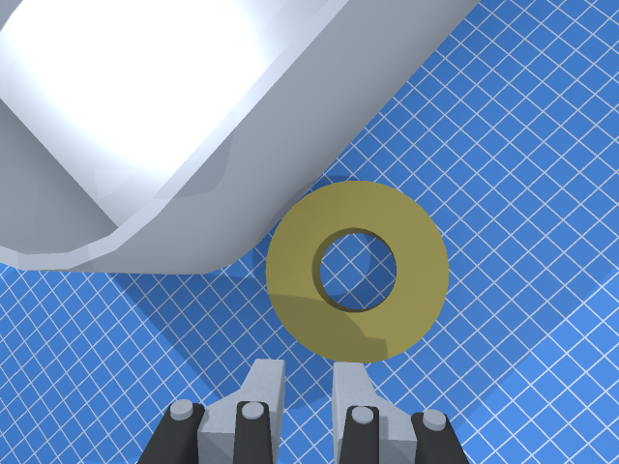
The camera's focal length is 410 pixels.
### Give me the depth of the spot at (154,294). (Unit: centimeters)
19.0 centimeters or so.

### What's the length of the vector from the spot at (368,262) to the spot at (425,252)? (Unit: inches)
Roughly 1.1 inches.

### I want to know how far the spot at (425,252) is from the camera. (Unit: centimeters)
Close to 15.0 centimeters.

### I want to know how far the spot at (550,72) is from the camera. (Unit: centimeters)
Roughly 16.7 centimeters from the viewpoint.

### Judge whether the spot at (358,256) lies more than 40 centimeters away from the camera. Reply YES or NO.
NO

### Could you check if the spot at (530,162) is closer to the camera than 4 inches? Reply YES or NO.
NO

